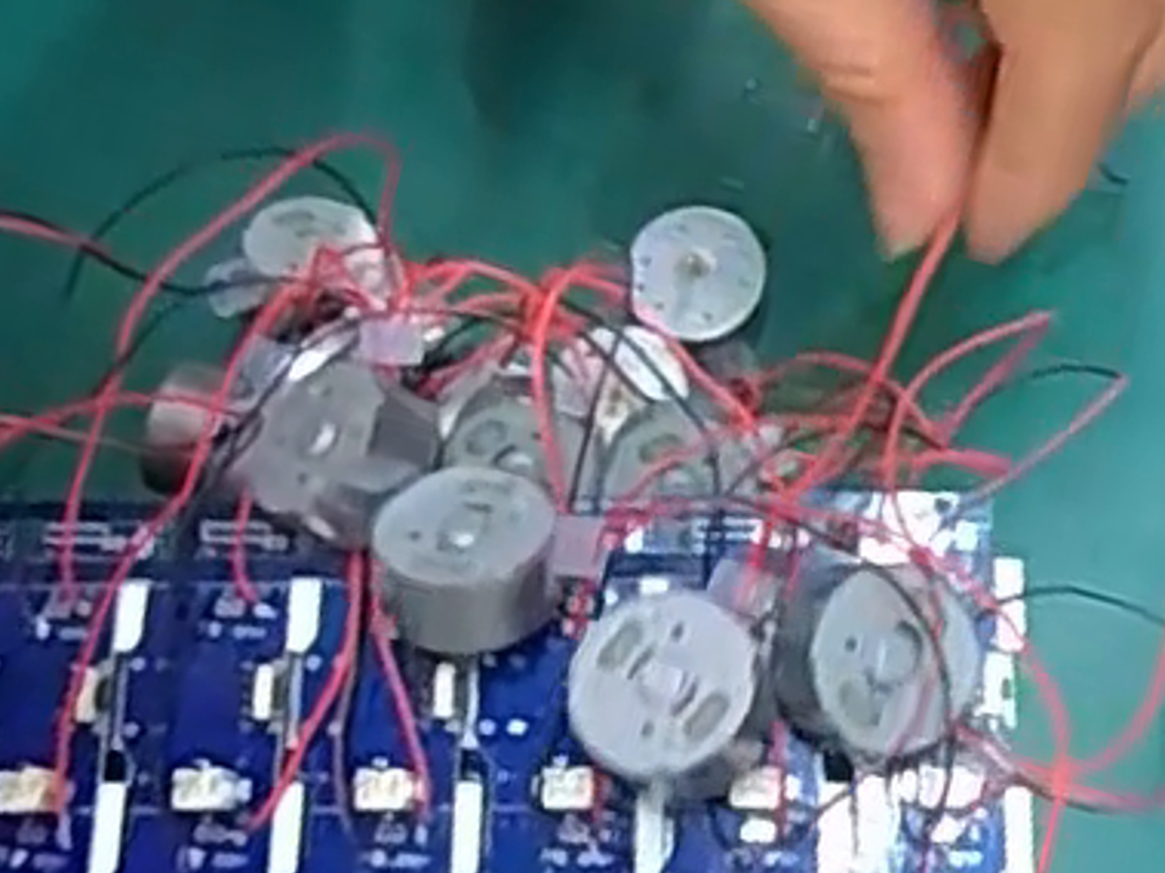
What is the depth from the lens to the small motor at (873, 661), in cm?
23.0
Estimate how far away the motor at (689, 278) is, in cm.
30.2
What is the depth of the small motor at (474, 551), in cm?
23.7
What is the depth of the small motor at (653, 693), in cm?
22.9
